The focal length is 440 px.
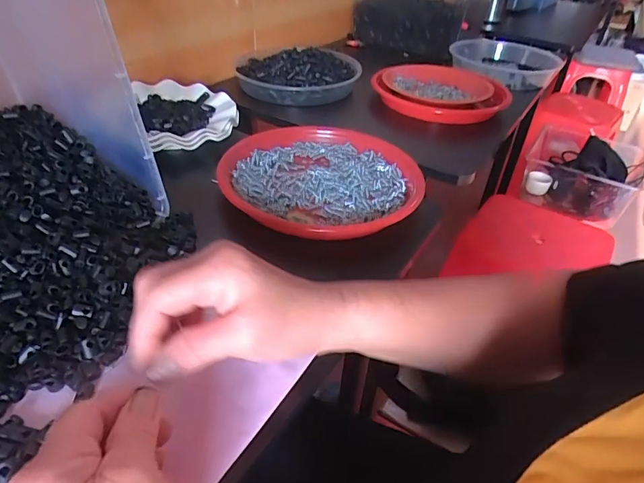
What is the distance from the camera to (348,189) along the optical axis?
0.534m

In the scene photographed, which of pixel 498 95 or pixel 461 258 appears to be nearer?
pixel 498 95

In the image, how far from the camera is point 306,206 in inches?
19.90

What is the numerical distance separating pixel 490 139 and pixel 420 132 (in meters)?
0.179

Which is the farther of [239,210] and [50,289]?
[239,210]

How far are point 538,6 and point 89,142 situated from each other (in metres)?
1.766

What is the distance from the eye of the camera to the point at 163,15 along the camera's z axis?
804 mm

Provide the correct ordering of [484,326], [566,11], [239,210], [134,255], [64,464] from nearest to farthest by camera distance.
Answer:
[64,464] < [484,326] < [134,255] < [239,210] < [566,11]

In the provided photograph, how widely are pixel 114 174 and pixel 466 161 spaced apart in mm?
670

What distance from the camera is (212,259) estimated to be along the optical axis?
0.826ft

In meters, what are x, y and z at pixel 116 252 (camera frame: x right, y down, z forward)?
(-0.179, 0.010, 0.387)

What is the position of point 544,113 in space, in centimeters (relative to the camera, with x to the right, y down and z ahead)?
(78.2, -45.1, 155.6)

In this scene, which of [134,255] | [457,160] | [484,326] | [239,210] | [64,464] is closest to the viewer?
[64,464]

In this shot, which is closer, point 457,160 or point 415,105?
point 415,105

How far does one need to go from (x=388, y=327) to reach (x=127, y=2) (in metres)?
0.814

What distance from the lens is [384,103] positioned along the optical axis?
0.752 metres

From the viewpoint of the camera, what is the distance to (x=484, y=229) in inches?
36.55

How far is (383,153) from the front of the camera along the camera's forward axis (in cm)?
59.4

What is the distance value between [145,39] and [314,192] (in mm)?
593

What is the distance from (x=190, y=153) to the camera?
573 millimetres

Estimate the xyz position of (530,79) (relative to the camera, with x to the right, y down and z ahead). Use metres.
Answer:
(0.418, -0.326, 0.887)

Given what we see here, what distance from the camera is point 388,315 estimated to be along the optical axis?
11.73 inches

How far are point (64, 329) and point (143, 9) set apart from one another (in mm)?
696
